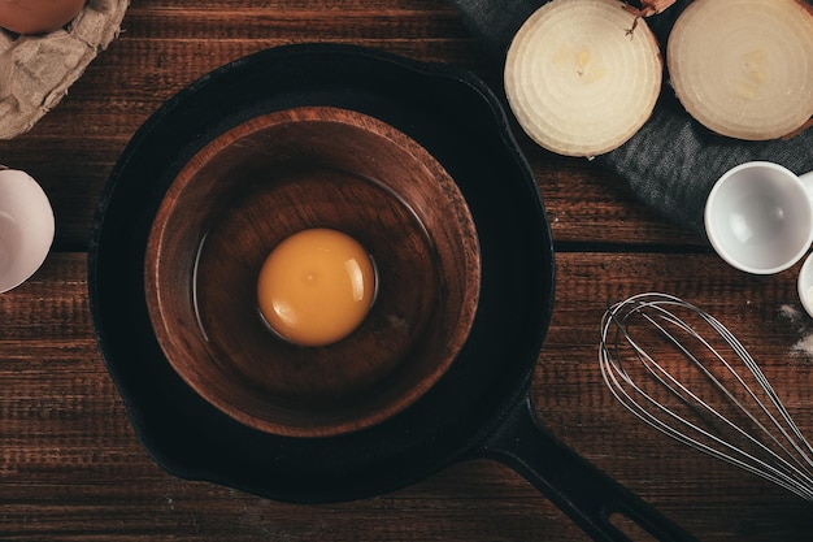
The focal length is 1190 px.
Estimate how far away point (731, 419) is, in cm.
46.9
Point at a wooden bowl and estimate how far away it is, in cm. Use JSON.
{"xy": [281, 206], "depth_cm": 43.2}
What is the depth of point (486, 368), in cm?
42.7
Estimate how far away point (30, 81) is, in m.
0.441
